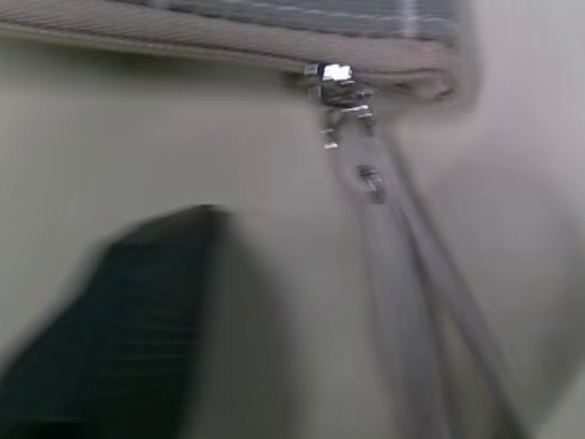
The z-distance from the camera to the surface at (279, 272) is 10 cm.
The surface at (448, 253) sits 10 cm from the camera.
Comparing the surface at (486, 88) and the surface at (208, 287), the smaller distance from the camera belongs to the surface at (208, 287).
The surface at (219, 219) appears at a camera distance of 9 cm.
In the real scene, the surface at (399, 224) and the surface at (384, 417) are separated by 3 cm, point to point.
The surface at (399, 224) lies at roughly 9 cm from the camera.
